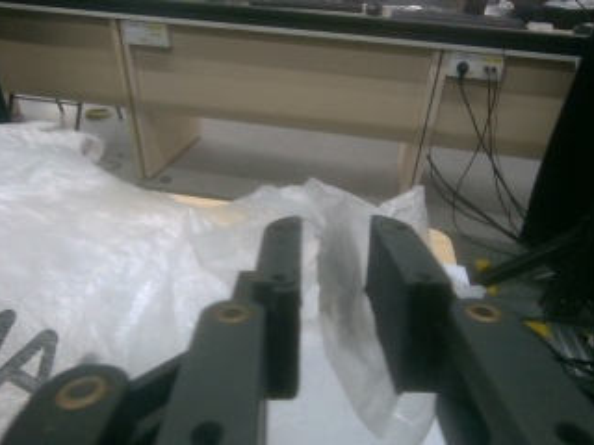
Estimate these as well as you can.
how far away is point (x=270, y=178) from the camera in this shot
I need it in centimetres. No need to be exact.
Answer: Approx. 201cm
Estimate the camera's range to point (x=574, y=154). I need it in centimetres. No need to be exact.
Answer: Approx. 109cm
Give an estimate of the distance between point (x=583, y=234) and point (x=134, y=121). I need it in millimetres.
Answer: Approx. 1689mm
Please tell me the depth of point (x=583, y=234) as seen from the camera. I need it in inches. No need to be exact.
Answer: Approx. 44in
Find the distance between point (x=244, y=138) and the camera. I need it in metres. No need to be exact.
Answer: Approx. 2.40m
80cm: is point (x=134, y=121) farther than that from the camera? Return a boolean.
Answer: True
